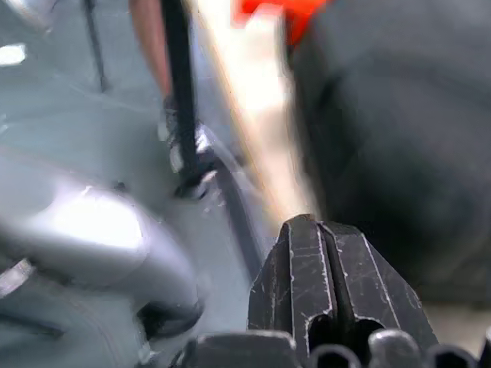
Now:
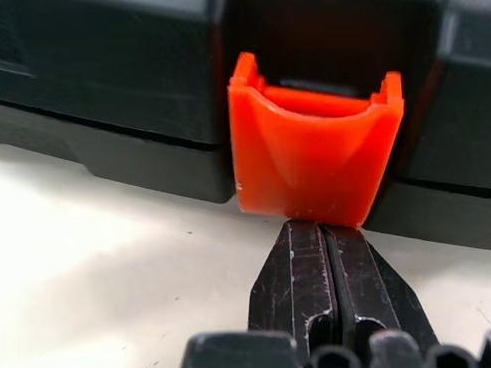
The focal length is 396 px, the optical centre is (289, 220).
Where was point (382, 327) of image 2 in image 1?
on the gripper
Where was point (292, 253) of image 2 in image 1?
on the gripper
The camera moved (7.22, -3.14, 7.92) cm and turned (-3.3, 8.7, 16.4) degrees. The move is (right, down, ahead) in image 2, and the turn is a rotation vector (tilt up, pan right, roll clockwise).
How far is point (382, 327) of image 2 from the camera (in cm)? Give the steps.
Same point in image 1: it moves with the camera, so can't triangulate
Estimated depth ~ 5.9 cm
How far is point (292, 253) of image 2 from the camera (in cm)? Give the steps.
Same point in image 1: it moves with the camera, so can't triangulate
Estimated depth ~ 7.8 cm
